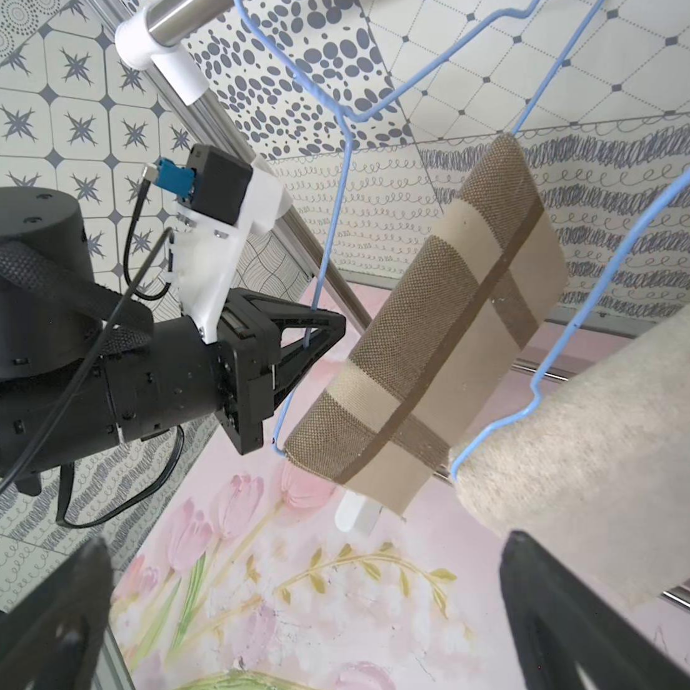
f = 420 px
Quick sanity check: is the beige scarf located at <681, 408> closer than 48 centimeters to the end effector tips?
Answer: Yes.
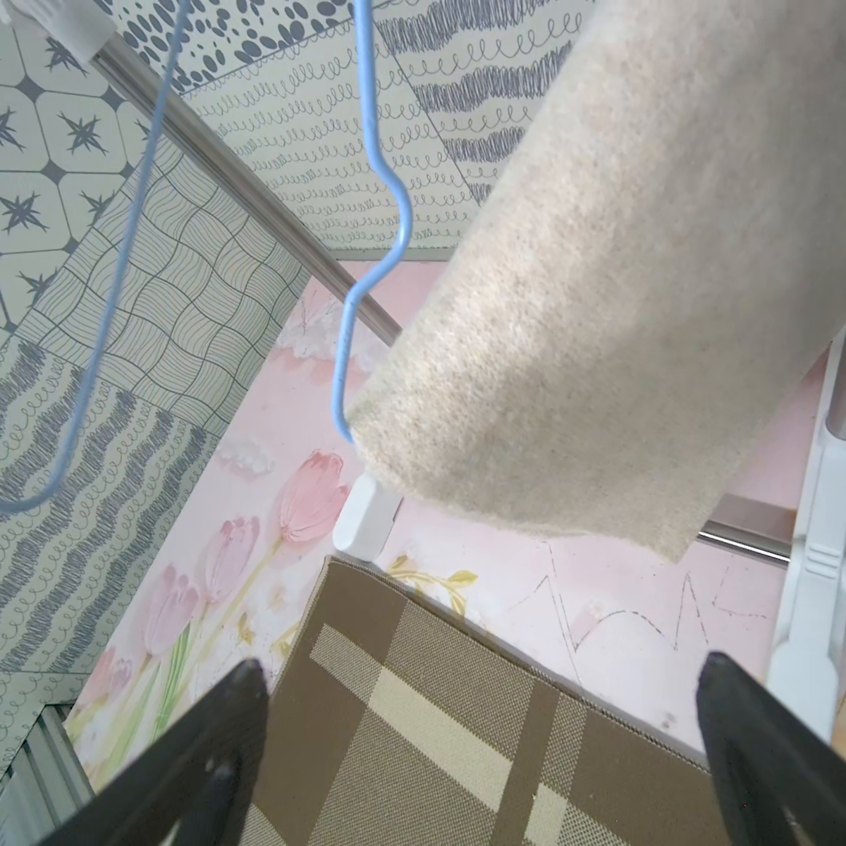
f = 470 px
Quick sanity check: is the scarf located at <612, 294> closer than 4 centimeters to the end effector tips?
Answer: No.
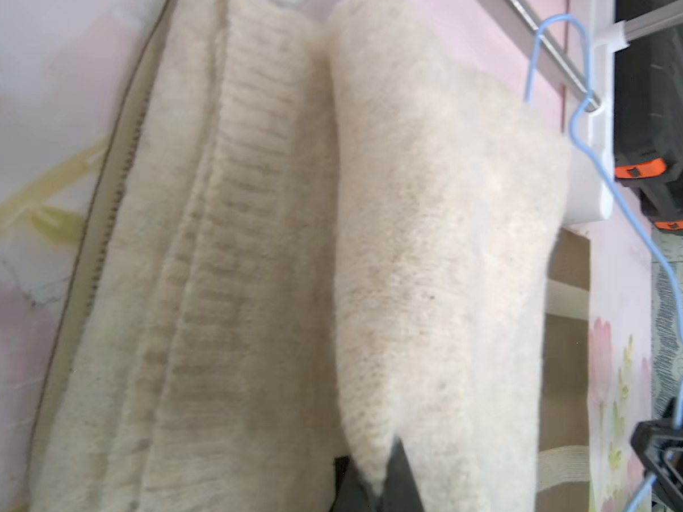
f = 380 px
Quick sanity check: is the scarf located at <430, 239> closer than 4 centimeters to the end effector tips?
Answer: No.
